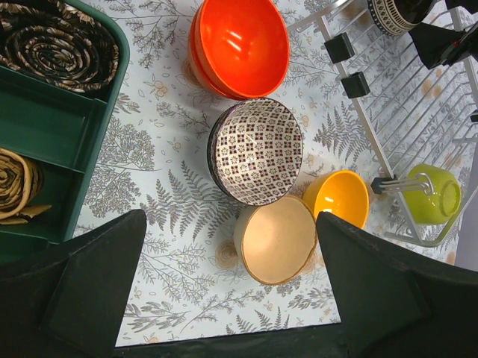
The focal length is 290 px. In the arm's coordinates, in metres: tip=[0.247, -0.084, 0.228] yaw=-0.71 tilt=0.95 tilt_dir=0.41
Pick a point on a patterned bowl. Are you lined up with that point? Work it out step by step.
Patterned bowl: at (255, 145)
Where the gripper would land if lowered straight down: (136, 189)
Error right in the image ~ 0.136 m
Error up in the image ~ 0.051 m
Image right, in the arm's axes = (cos(yaw), sin(yaw)) = (cos(-0.71), sin(-0.71)) = (0.758, -0.652)
Image up, in the arm's axes = (-sin(yaw), cos(yaw)) = (0.652, 0.758)
Move = error right * image right + error up * image up = 0.136 * (0.758, -0.652) + 0.051 * (0.652, 0.758) = (0.136, -0.050) m
Goal = tip + move = (0.247, -0.084) + (0.136, -0.050) = (0.383, -0.134) m
Distance to move = sqrt(0.136**2 + (-0.050)**2) = 0.145 m
Lined up (within 0.02 m)? 0.145 >= 0.02, so no
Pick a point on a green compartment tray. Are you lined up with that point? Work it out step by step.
Green compartment tray: at (54, 126)
Where the gripper would land if lowered straight down: (136, 189)
Error right in the image ~ -0.079 m
Error up in the image ~ 0.064 m
Image right, in the arm's axes = (cos(yaw), sin(yaw)) = (cos(-0.71), sin(-0.71)) = (0.758, -0.652)
Image up, in the arm's axes = (-sin(yaw), cos(yaw)) = (0.652, 0.758)
Move = error right * image right + error up * image up = -0.079 * (0.758, -0.652) + 0.064 * (0.652, 0.758) = (-0.018, 0.100) m
Goal = tip + move = (0.247, -0.084) + (-0.018, 0.100) = (0.229, 0.016) m
Distance to move = sqrt((-0.018)**2 + 0.100**2) = 0.102 m
Lined up (within 0.02 m)? 0.102 >= 0.02, so no
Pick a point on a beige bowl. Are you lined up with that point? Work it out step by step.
Beige bowl: at (274, 234)
Where the gripper would land if lowered straight down: (136, 189)
Error right in the image ~ 0.183 m
Error up in the image ~ -0.070 m
Image right, in the arm's axes = (cos(yaw), sin(yaw)) = (cos(-0.71), sin(-0.71)) = (0.758, -0.652)
Image up, in the arm's axes = (-sin(yaw), cos(yaw)) = (0.652, 0.758)
Move = error right * image right + error up * image up = 0.183 * (0.758, -0.652) + (-0.070) * (0.652, 0.758) = (0.093, -0.172) m
Goal = tip + move = (0.247, -0.084) + (0.093, -0.172) = (0.340, -0.256) m
Distance to move = sqrt(0.093**2 + (-0.172)**2) = 0.196 m
Lined up (within 0.02 m)? 0.196 >= 0.02, so no
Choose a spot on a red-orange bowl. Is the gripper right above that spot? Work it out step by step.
Red-orange bowl: at (243, 51)
Where the gripper would land if lowered straight down: (136, 189)
Error right in the image ~ 0.112 m
Error up in the image ~ 0.158 m
Image right, in the arm's axes = (cos(yaw), sin(yaw)) = (cos(-0.71), sin(-0.71)) = (0.758, -0.652)
Image up, in the arm's axes = (-sin(yaw), cos(yaw)) = (0.652, 0.758)
Move = error right * image right + error up * image up = 0.112 * (0.758, -0.652) + 0.158 * (0.652, 0.758) = (0.188, 0.047) m
Goal = tip + move = (0.247, -0.084) + (0.188, 0.047) = (0.435, -0.037) m
Distance to move = sqrt(0.188**2 + 0.047**2) = 0.194 m
Lined up (within 0.02 m)? 0.194 >= 0.02, so no
